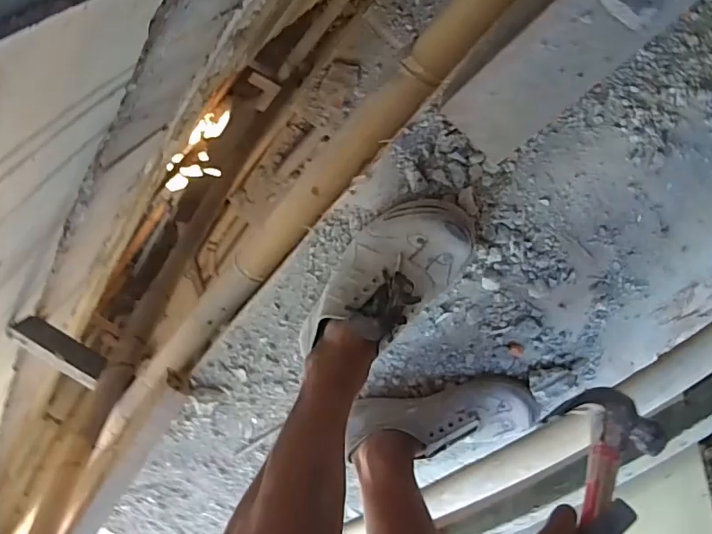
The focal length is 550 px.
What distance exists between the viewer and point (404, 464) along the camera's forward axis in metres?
0.621

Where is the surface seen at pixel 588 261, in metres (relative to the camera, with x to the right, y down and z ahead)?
(0.244, -0.011, 0.542)

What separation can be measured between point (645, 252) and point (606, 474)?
0.869ft

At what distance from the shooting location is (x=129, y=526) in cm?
118.2

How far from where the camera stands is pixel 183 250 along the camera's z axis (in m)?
1.540

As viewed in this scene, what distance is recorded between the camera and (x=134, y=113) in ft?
3.912

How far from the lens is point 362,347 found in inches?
21.30

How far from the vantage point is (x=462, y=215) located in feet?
1.652

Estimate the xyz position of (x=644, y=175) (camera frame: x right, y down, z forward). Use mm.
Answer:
(282, -95, 480)

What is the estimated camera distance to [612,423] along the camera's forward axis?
37.1cm

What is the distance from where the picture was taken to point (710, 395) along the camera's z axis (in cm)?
69.0

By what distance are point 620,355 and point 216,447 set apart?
64.2cm

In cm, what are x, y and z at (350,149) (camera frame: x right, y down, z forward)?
(-0.4, -13.3, 62.1)

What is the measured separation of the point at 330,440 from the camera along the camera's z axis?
485 millimetres

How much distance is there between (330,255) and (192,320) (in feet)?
1.206
